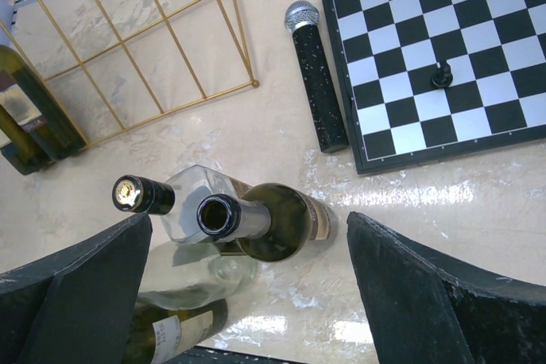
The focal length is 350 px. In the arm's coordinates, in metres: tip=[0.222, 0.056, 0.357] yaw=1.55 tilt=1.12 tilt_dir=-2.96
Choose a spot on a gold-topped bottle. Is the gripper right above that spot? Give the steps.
Gold-topped bottle: pixel (137, 195)
Spot straight below the gripper: (350, 261)
Error right in the picture: about -0.118 m
Error up in the picture: about 0.043 m
Picture right, in the arm's axes = (cos(yaw), sin(yaw)) = (cos(1.55), sin(1.55)) = (0.021, 1.000)
Picture up, in the arm's axes = (-sin(yaw), cos(yaw)) = (-1.000, 0.021)
Move = error right * picture right + error up * picture up = -0.118 * (0.021, 1.000) + 0.043 * (-1.000, 0.021) = (-0.045, -0.117) m
New position = tip + move = (0.222, 0.056) + (-0.045, -0.117) = (0.177, -0.061) m
Distance to move = sqrt((-0.045)^2 + (-0.117)^2) = 0.125 m
Lined up (within 0.02 m)? 0.125 >= 0.02, so no
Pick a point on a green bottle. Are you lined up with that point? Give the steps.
Green bottle: pixel (280, 221)
Spot straight below the gripper: (350, 261)
Error right in the picture: about -0.031 m
Error up in the picture: about 0.028 m
Picture right, in the arm's axes = (cos(yaw), sin(yaw)) = (cos(1.55), sin(1.55)) = (0.021, 1.000)
Picture up, in the arm's axes = (-sin(yaw), cos(yaw)) = (-1.000, 0.021)
Move = error right * picture right + error up * picture up = -0.031 * (0.021, 1.000) + 0.028 * (-1.000, 0.021) = (-0.029, -0.030) m
New position = tip + move = (0.222, 0.056) + (-0.029, -0.030) = (0.193, 0.026) m
Distance to move = sqrt((-0.029)^2 + (-0.030)^2) = 0.042 m
Lined up (within 0.02 m)? 0.042 >= 0.02, so no
